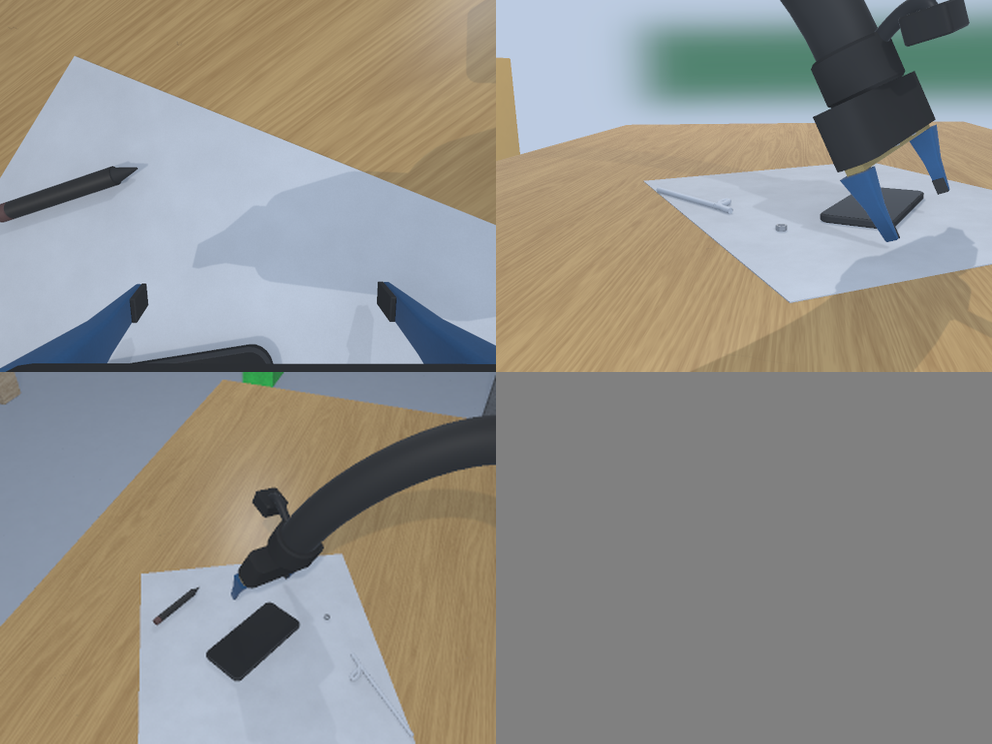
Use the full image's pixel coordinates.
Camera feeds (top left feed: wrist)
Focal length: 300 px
The z-distance from the camera to the marker at pixel (62, 193) is 18.9 centimetres.
The z-distance from the camera to the surface at (226, 281) is 16.7 centimetres.
The z-distance from the camera to the surface at (392, 74) is 17.4 centimetres.
